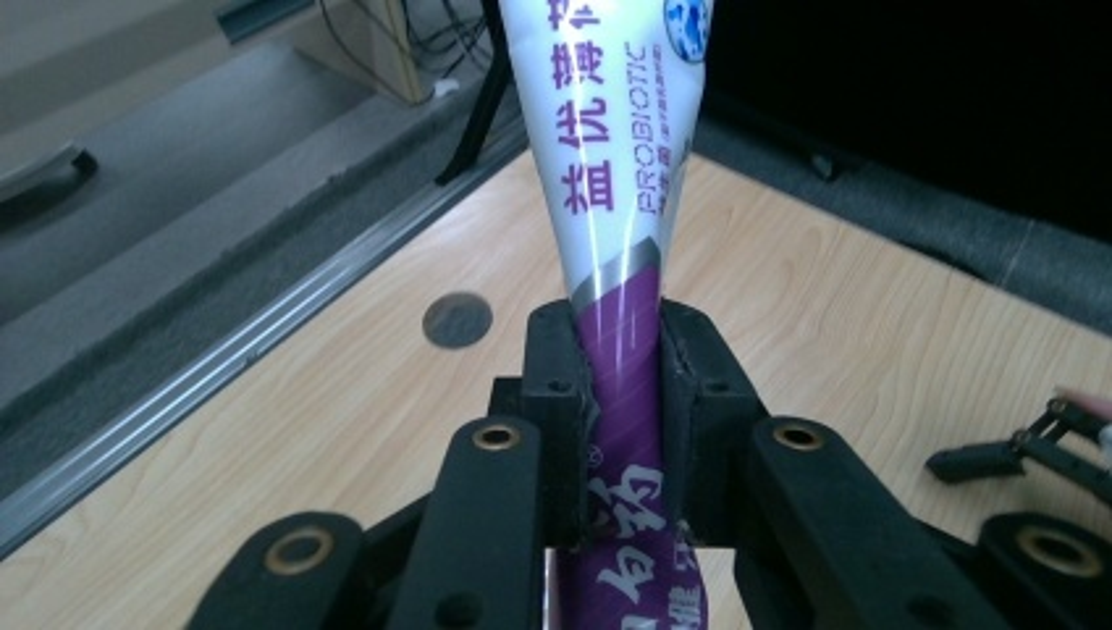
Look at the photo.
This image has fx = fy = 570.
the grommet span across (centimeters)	4.9
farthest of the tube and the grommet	grommet
